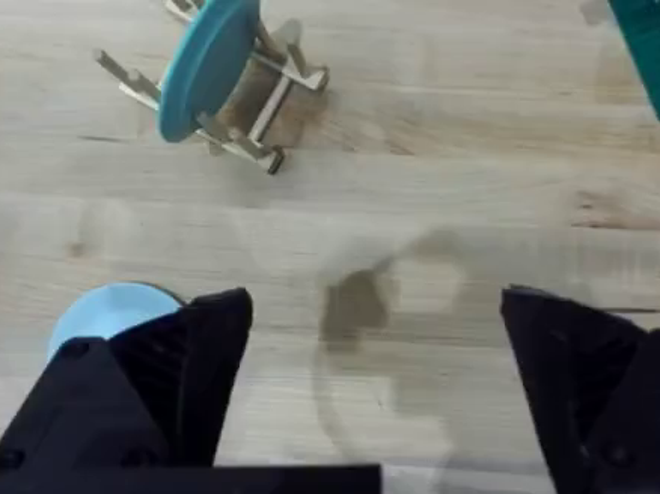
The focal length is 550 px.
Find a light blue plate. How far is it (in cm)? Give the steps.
Pixel: (119, 306)
Edges: (53, 333), (160, 289)
Apparent size = sqrt((160 - 53)**2 + (333 - 289)**2) = 116 px
Real size ~ 8.5 cm
Depth = focal length * real size / apparent size = 550 * 8.5 / 116 = 40.3 cm
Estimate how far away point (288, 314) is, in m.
0.403
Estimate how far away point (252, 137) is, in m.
0.397
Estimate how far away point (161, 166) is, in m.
0.410
